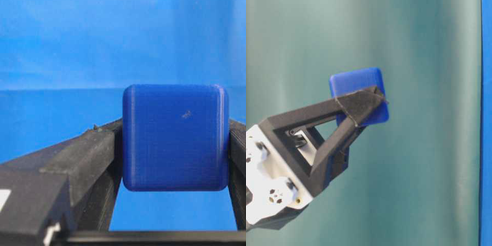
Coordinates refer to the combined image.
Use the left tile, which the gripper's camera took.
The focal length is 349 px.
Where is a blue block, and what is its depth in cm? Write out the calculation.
Pixel: (175, 138)
Endpoints: (175, 85), (175, 191)
Span in pixels = 191 - 85 = 106 px
Physical span ≈ 4.1 cm
Distance from the camera = focal length * physical span / span in pixels = 349 * 4.1 / 106 = 13.5 cm
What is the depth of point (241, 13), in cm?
40.1
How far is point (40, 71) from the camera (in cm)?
38.2
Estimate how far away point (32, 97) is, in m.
0.378
